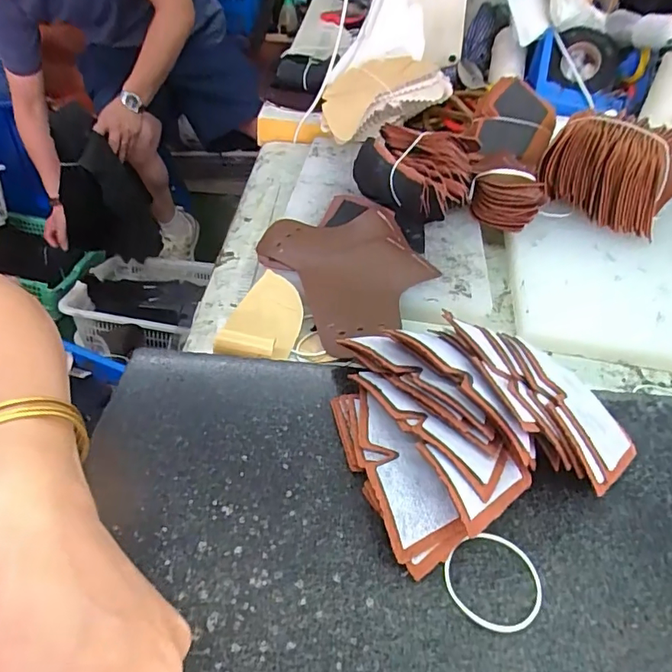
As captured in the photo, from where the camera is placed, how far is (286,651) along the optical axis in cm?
22.8

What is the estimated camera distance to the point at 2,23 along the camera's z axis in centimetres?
88.7

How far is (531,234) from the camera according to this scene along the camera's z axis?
1.532ft

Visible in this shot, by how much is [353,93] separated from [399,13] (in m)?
0.116

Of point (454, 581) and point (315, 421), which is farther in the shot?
point (315, 421)

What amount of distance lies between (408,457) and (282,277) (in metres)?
0.196

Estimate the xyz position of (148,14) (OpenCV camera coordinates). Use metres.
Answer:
(-0.323, -0.555, 0.858)

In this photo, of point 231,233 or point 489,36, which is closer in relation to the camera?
point 231,233

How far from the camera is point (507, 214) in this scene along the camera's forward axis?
0.472m

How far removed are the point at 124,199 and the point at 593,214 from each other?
92.3 cm

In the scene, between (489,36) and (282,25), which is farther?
(282,25)

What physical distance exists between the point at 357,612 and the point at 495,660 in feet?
0.218

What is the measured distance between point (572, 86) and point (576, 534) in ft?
1.792

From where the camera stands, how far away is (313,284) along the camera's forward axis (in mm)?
439

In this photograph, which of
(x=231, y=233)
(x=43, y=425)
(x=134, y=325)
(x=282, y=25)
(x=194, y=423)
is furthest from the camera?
(x=282, y=25)

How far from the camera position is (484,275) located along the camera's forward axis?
1.421 ft

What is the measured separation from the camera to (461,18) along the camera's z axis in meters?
0.661

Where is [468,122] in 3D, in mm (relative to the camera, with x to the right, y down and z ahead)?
(153, -246, 574)

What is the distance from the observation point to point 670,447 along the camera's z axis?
0.318 m

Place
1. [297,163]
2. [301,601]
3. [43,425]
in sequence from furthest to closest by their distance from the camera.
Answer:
1. [297,163]
2. [301,601]
3. [43,425]

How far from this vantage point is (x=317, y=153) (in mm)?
577

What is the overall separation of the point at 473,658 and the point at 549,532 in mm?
82

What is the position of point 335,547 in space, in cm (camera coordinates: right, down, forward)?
(0.0, 11.2, 26.3)
